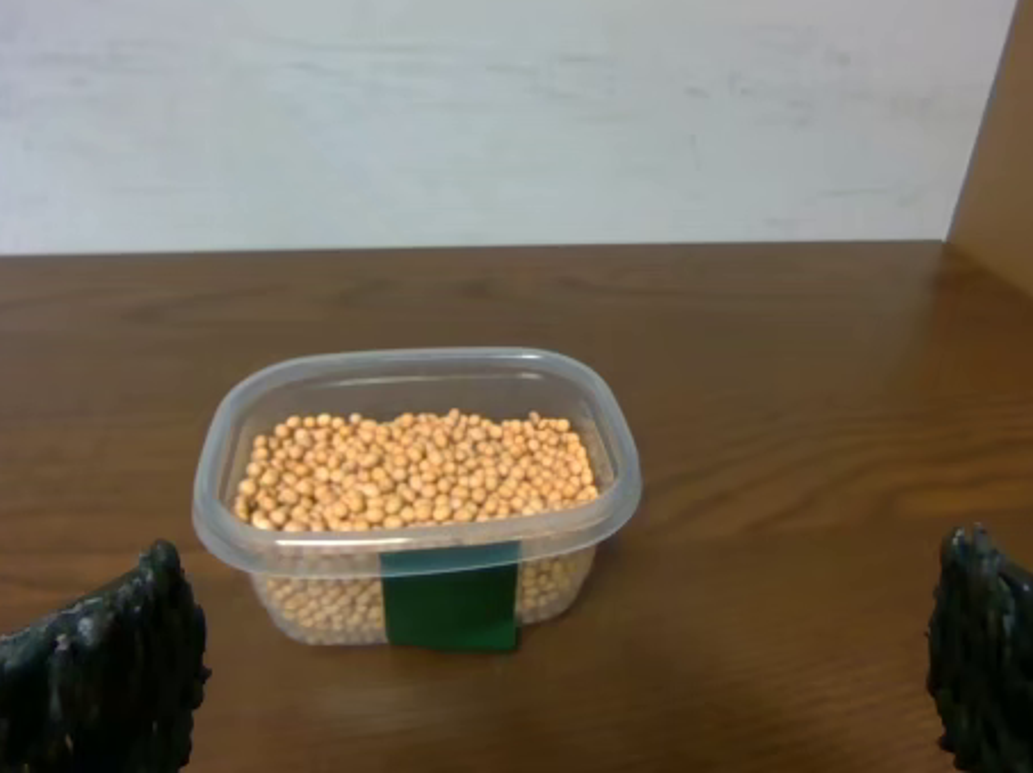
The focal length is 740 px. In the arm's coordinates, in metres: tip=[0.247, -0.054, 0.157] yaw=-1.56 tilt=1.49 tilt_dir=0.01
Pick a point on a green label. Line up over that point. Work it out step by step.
Green label: pixel (450, 609)
Where the gripper would land: below the image
Error right in the image ≈ -0.032 m
Error up in the image ≈ 0.119 m
Image right, in the arm's axes = (cos(yaw), sin(yaw)) = (cos(-1.56), sin(-1.56)) = (0.011, -1.000)
Image up, in the arm's axes = (-sin(yaw), cos(yaw)) = (1.000, 0.011)
Move = error right × image right + error up × image up = -0.032 × (0.011, -1.000) + 0.119 × (1.000, 0.011) = (0.119, 0.033) m
New position = tip + move = (0.247, -0.054) + (0.119, 0.033) = (0.366, -0.021) m
Distance to move = √(0.119² + 0.033²) = 0.123 m
Lined up to begin with (within 0.02 m)? 0.123 ≥ 0.02, so no
